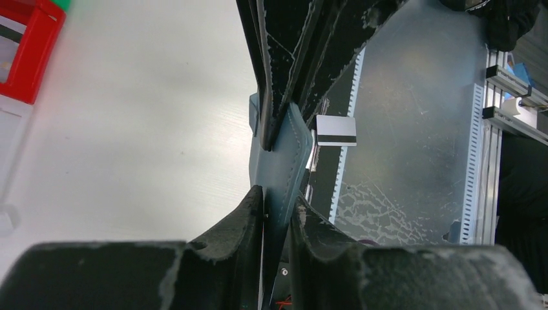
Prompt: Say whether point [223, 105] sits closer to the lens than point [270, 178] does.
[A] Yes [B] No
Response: B

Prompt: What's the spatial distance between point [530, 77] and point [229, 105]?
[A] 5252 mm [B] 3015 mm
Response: B

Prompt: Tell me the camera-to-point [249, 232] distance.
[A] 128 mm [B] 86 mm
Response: B

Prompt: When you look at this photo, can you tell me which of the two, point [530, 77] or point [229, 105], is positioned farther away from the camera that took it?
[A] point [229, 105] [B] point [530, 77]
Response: B

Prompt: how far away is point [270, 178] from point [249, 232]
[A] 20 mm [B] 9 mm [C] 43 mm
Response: C

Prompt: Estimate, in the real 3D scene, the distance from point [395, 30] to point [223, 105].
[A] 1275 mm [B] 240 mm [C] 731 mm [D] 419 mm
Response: D

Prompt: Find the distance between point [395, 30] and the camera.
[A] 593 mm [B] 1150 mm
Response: A

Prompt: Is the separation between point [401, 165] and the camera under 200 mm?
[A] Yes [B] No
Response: B

